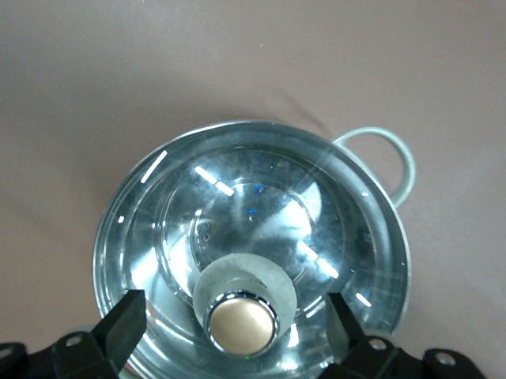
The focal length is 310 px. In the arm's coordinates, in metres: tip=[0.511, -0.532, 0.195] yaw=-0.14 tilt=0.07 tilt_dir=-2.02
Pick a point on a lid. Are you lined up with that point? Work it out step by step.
Lid: pixel (245, 220)
Spot straight below the gripper: (237, 303)
Gap right in the image ≈ -0.004 m
Gap up in the image ≈ 0.002 m
Image right, in the arm's axes = (cos(yaw), sin(yaw)) = (cos(-0.14), sin(-0.14)) = (0.990, -0.140)
Image up, in the arm's axes = (-sin(yaw), cos(yaw)) = (0.140, 0.990)
Move = gap right · image right + gap up · image up = -0.004 · (0.990, -0.140) + 0.002 · (0.140, 0.990) = (-0.004, 0.003) m
Target = tip + move = (0.511, -0.532) + (-0.004, 0.003) = (0.507, -0.529) m
Distance to move = √((-0.004)² + 0.003²) = 0.005 m
Lined up (within 0.02 m)? 0.005 < 0.02, so yes
